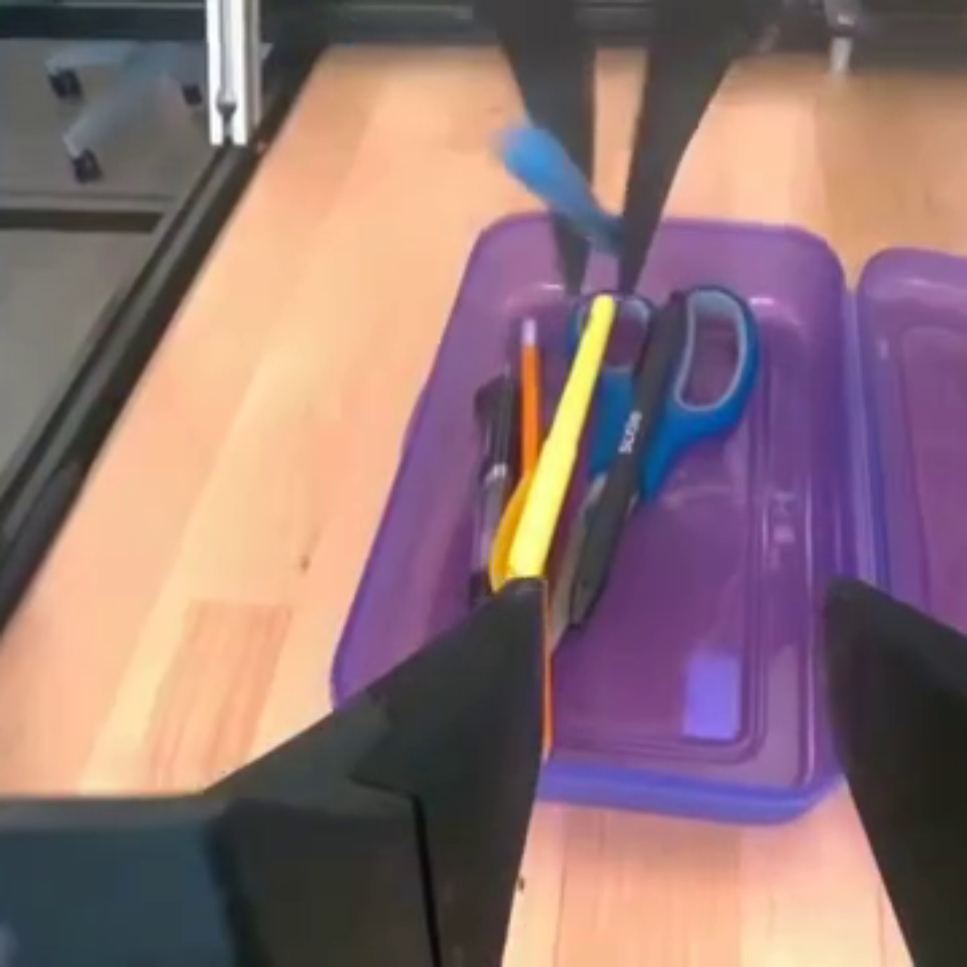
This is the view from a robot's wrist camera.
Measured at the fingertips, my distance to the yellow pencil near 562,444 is 18.8 cm.
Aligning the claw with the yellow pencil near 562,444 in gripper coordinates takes 2.8 cm to the left and 3.6 cm down.
